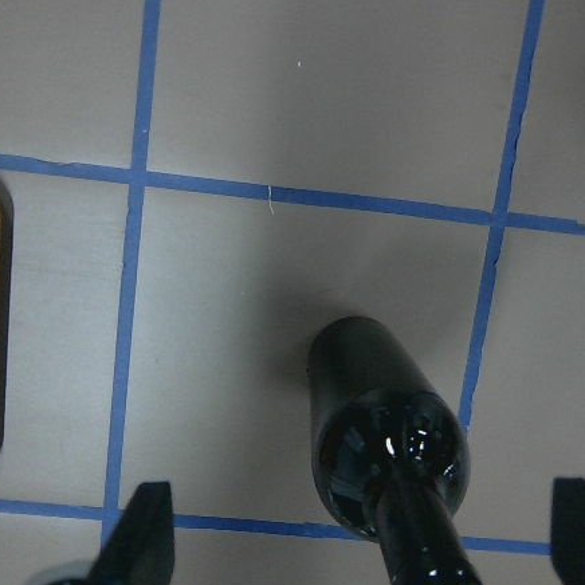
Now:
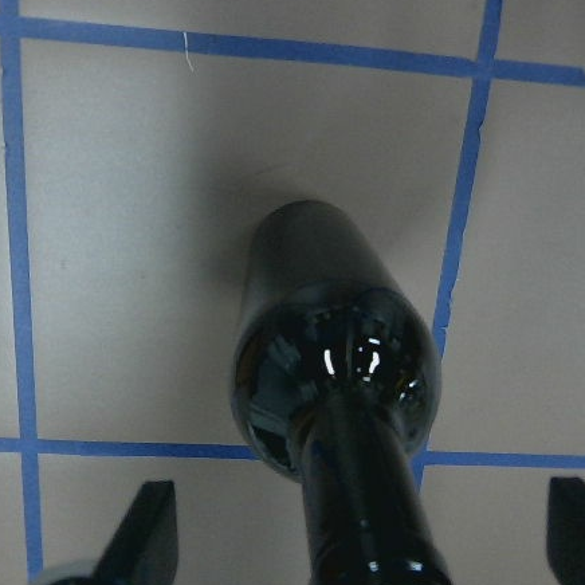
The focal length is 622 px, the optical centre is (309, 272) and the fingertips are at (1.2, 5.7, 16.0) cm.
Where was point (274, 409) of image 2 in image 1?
[351, 481]
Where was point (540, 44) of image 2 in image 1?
[543, 202]
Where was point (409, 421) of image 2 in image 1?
[448, 494]
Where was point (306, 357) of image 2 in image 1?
[372, 443]
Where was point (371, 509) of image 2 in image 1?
[429, 540]
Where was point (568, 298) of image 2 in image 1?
[571, 405]
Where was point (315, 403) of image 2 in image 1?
[383, 476]
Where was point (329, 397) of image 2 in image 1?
[392, 472]
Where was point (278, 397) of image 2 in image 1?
[354, 472]
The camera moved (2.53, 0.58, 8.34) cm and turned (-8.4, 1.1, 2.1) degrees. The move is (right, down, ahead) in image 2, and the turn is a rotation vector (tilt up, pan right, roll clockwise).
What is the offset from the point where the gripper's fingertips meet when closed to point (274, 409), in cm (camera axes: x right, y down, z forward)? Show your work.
Match in image 1: (351, 481)
Lens distortion: small
Corrected for the turn = (351, 481) rotated by (8.4, -1.1, -2.1) degrees = (343, 382)
Shift in x = 343 - 274 = 69 px
Pixels from centre = 343 - 309 = 34 px
Depth = (focal length * move right - pixels from centre * move ahead) / shift = (622 * 2.53 - 34 * 8.34) / 69 = (1573.66 - 283.56) / 69 = 1290.1 / 69 = 18.7 cm
Right of the camera = (x - centre x) * depth / focal length = (274 - 309) * 18.7 / 622 = -1.1 cm
Down from the camera = (y - centre y) * depth / focal length = (409 - 272) * 18.7 / 622 = 4.1 cm
Offset = (right, down, depth) - fingertips = (-1.1, 4.1, 18.7) - (1.2, 5.7, 16.0) = (-2.3, -1.6, 2.7) cm
Between the fingers? no
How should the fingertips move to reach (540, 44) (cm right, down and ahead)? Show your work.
Match in image 1: (543, 202)
Lens distortion: small
Corrected for the turn = (543, 202) rotated by (8.4, -1.1, -2.1) degrees = (531, 100)
Shift in y = 100 - 44 = 56 px
Pixels from centre = 100 - 272 = -172 px
Depth = (focal length * move down - pixels from centre * move ahead) / shift = (622 * 0.58 - (-172) * 8.34) / 56 = (360.76 - (-1434.48)) / 56 = 1795.24 / 56 = 32.1 cm
Right of the camera = (x - centre x) * depth / focal length = (540 - 309) * 32.1 / 622 = 11.9 cm
Down from the camera = (y - centre y) * depth / focal length = (44 - 272) * 32.1 / 622 = -11.8 cm
Offset = (right, down, depth) - fingertips = (11.9, -11.8, 32.1) - (1.2, 5.7, 16.0) = (10.7, -17.5, 16.1) cm
Between the fingers? no
